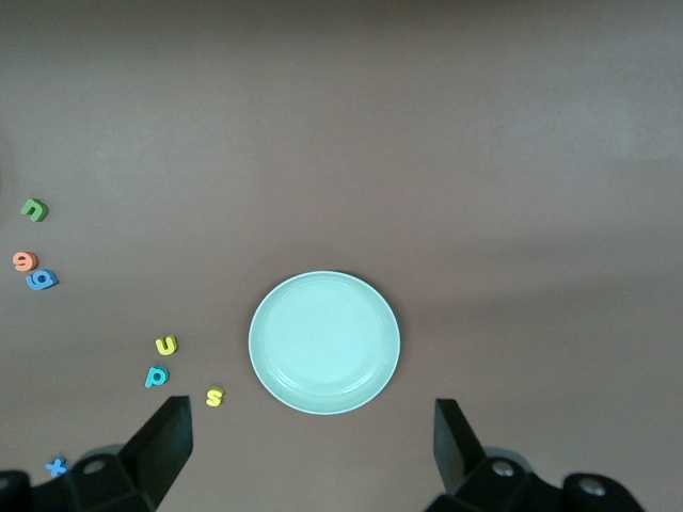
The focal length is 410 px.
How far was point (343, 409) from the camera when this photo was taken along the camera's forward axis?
558 mm

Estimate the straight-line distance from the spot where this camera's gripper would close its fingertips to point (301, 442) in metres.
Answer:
0.478

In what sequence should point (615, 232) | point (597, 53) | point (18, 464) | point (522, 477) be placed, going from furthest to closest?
point (18, 464) → point (615, 232) → point (597, 53) → point (522, 477)

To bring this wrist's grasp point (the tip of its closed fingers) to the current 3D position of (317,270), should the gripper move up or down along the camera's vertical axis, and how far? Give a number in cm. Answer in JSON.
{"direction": "up", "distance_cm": 4.3}

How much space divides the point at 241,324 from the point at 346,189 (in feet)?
0.757

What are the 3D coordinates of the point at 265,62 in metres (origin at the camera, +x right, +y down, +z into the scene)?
(-0.097, -0.239, 0.503)

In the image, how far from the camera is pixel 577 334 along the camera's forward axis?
1.832ft

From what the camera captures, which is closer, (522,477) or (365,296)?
(522,477)

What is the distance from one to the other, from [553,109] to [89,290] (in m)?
0.649

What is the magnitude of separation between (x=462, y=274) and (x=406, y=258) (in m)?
0.078

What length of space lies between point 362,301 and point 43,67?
1.623ft

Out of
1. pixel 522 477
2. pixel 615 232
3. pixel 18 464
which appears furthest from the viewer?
pixel 18 464

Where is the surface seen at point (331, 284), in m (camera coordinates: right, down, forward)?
(-0.017, 0.035, 0.543)

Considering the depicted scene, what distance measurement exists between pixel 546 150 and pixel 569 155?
2.9cm

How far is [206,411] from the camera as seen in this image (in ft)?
1.919

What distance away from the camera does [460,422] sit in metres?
0.128

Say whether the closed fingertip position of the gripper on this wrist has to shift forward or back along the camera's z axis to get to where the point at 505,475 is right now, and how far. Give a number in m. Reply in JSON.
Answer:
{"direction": "back", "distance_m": 0.063}

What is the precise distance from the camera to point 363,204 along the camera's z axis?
20.90 inches

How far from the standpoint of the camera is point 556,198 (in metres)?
0.528

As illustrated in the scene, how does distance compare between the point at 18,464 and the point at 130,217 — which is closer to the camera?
the point at 130,217

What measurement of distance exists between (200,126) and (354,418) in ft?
1.459

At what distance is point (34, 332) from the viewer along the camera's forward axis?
0.566m

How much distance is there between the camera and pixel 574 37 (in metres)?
0.495

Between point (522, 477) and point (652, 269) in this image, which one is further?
point (652, 269)

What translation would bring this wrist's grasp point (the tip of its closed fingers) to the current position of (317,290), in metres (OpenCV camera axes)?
(-0.024, -0.016, 0.382)

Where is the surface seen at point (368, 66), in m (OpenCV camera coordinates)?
(0.030, -0.234, 0.503)

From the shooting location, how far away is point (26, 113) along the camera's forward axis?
0.516m
